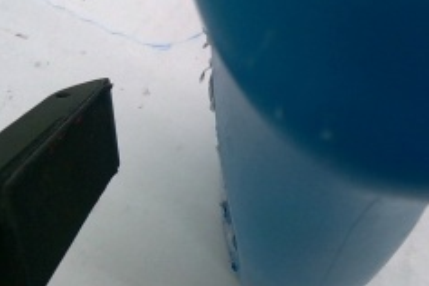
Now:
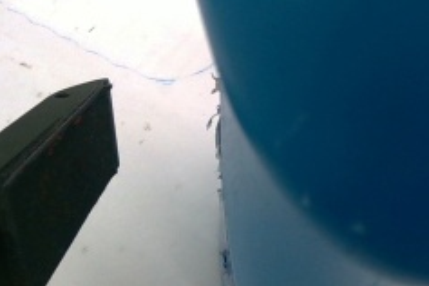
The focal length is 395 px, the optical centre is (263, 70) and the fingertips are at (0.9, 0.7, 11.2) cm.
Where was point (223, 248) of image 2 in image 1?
[223, 200]
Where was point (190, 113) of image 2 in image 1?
[188, 76]
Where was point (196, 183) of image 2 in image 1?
[196, 144]
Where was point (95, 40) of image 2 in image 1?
[89, 9]
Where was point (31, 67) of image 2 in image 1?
[27, 38]
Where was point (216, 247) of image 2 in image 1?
[217, 201]
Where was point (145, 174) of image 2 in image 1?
[147, 137]
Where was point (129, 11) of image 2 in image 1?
out of view
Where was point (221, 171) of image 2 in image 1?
[217, 122]
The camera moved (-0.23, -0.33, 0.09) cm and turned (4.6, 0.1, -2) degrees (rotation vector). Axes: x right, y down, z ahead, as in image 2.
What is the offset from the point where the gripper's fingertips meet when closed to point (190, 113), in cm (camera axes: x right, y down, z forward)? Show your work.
Same point in image 1: (188, 76)
Lens distortion: small
Without the rotation = (188, 76) rotated by (-4.6, -0.1, 2) degrees = (186, 105)
Disparity in y = 105 - 113 = -8 px, too small to triangulate
Estimated depth ≈ 19.8 cm
Right of the camera = (x - centre x) * depth / focal length = (190 - 263) * 19.8 / 395 = -3.7 cm
Down from the camera = (y - centre y) * depth / focal length = (113 - 70) * 19.8 / 395 = 2.2 cm
Offset = (right, down, depth) - fingertips = (-3.7, 2.2, 19.8) - (0.9, 0.7, 11.2) = (-4.6, 1.5, 8.6) cm
Between the fingers? no
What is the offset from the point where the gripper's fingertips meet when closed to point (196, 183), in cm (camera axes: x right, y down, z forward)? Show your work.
Same point in image 1: (196, 144)
Lens distortion: small
Without the rotation = (196, 144) rotated by (-4.6, -0.1, 2) degrees = (191, 175)
Disparity in y = 175 - 183 = -8 px, too small to triangulate
Estimated depth ≈ 17.5 cm
Right of the camera = (x - centre x) * depth / focal length = (196 - 263) * 17.5 / 395 = -3.0 cm
Down from the camera = (y - centre y) * depth / focal length = (183 - 70) * 17.5 / 395 = 5.0 cm
Offset = (right, down, depth) - fingertips = (-3.0, 5.0, 17.5) - (0.9, 0.7, 11.2) = (-3.9, 4.3, 6.3) cm
Between the fingers? no
